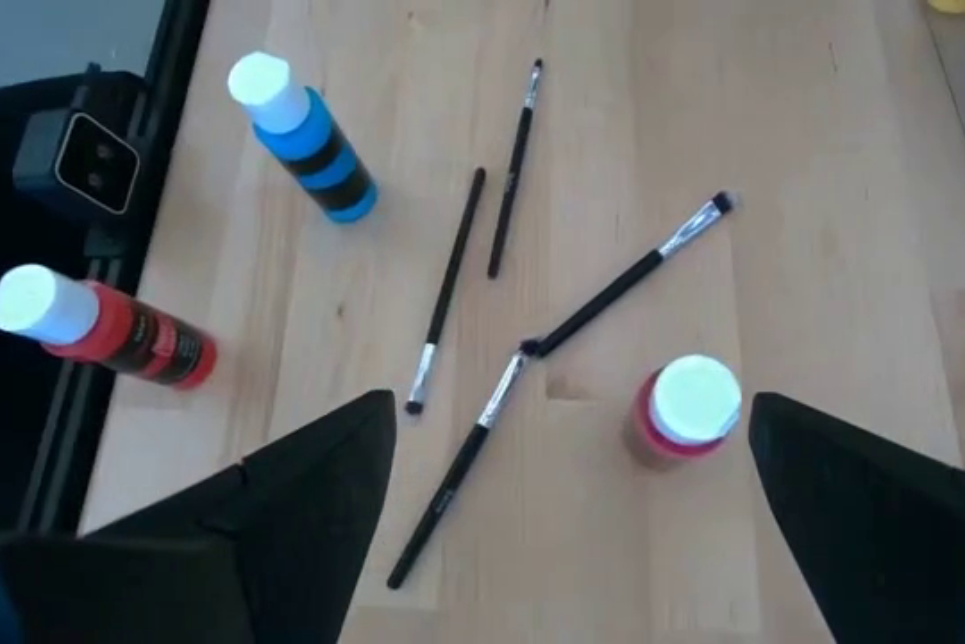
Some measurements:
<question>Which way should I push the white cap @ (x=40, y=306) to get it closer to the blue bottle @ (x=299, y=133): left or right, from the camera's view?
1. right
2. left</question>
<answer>1.</answer>
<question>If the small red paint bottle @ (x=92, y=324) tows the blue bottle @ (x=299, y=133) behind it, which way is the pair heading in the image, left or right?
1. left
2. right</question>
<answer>1.</answer>
